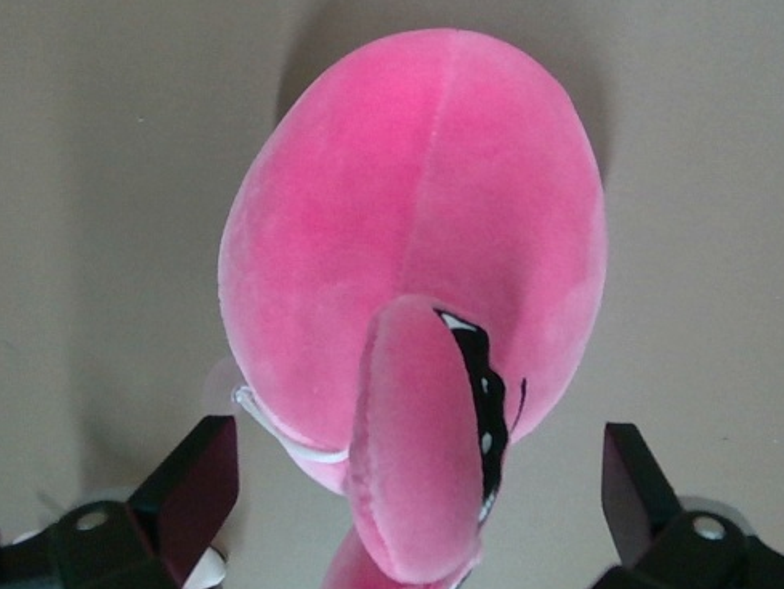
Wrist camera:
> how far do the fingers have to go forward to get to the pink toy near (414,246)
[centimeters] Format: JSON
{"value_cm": 1.0}
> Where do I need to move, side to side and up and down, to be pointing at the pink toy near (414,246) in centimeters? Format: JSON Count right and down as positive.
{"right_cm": -0.2, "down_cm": -5.6}
